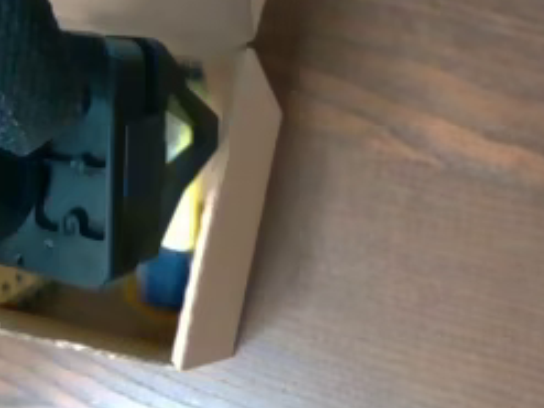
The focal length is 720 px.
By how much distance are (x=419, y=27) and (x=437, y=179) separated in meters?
0.084

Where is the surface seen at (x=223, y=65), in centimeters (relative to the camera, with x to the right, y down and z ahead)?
(-1.9, -5.6, 29.4)

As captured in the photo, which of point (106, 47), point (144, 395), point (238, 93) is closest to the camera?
point (106, 47)

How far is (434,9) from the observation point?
387 mm

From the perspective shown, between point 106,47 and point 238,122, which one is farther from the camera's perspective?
point 238,122

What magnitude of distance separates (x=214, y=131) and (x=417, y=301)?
0.152 meters

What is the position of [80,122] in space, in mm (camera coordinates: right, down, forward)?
(-49, -21, 187)

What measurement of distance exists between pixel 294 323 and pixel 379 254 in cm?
5.7

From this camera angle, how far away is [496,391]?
0.350 m

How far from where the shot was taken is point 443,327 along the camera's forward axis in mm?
359

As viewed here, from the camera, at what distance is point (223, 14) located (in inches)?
11.74

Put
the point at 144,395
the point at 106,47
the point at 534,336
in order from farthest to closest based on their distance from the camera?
1. the point at 144,395
2. the point at 534,336
3. the point at 106,47

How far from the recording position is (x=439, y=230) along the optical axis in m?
0.368

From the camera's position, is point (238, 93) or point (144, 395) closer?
point (238, 93)

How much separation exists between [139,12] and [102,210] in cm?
14.2

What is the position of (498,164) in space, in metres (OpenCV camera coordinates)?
(0.118, -0.020, 0.368)

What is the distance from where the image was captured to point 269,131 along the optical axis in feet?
1.195

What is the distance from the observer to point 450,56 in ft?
1.252

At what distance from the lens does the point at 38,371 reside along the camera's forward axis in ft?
1.270

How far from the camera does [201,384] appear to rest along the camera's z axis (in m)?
0.373

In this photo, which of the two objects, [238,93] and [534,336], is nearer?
[238,93]

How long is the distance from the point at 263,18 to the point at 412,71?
0.288ft

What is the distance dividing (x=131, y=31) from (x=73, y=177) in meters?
0.130
